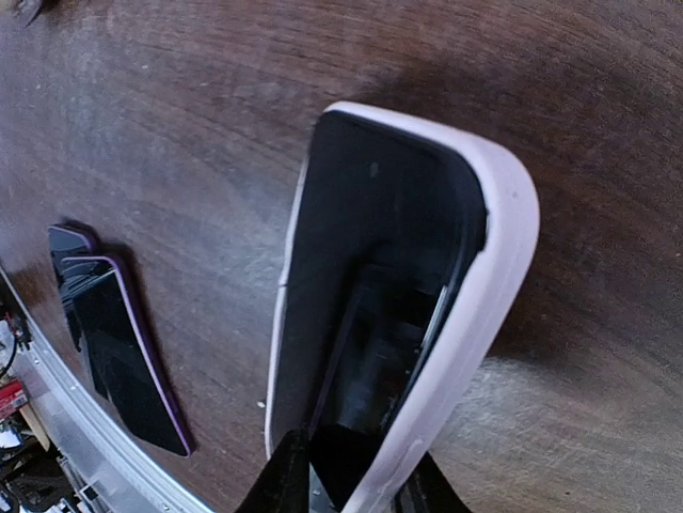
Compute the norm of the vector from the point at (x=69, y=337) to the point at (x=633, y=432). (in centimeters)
40.0
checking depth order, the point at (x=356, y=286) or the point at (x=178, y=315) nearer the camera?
point at (x=356, y=286)
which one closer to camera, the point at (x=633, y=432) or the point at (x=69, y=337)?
point at (x=633, y=432)
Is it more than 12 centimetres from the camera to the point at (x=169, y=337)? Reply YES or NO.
YES
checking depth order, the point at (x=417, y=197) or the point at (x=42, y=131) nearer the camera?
point at (x=417, y=197)
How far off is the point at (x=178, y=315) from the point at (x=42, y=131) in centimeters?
19.4
